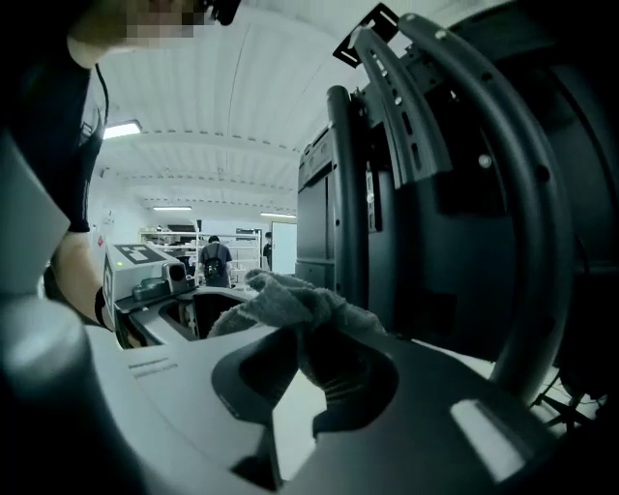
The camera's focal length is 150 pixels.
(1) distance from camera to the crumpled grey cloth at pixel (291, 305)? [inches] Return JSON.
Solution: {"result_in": 3.4}
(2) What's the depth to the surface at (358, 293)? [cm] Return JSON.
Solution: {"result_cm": 19.5}
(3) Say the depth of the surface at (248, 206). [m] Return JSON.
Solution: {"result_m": 4.737}
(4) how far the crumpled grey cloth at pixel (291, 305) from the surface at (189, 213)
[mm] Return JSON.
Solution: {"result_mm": 5695}
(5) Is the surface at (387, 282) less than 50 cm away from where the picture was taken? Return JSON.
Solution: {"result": true}
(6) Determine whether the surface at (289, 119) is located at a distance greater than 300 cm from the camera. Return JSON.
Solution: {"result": false}
